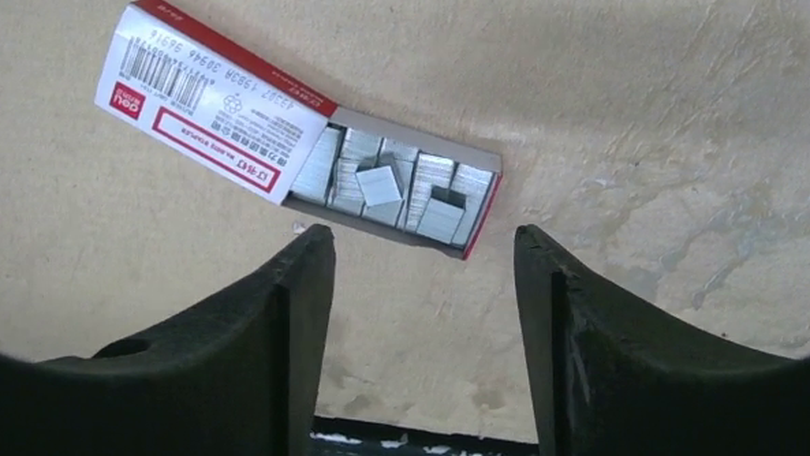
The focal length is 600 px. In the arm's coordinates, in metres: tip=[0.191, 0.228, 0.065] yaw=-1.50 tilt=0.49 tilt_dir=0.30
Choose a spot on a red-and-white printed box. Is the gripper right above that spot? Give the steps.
Red-and-white printed box: pixel (187, 85)
Where the gripper would land: (443, 164)
Gap right in the picture: about -0.078 m
Gap up in the picture: about 0.027 m
Picture right, in the arm's axes = (cos(yaw), sin(yaw)) = (cos(-1.50), sin(-1.50)) = (0.071, -0.997)
Picture up, in the arm's axes = (-sin(yaw), cos(yaw)) = (0.997, 0.071)
Move = gap right * picture right + gap up * picture up = -0.078 * (0.071, -0.997) + 0.027 * (0.997, 0.071) = (0.021, 0.080) m
Target = tip + move = (0.191, 0.228) + (0.021, 0.080) = (0.212, 0.308) m
Length of the move = sqrt(0.021^2 + 0.080^2) = 0.083 m
Lined up (within 0.02 m)? 0.083 >= 0.02, so no
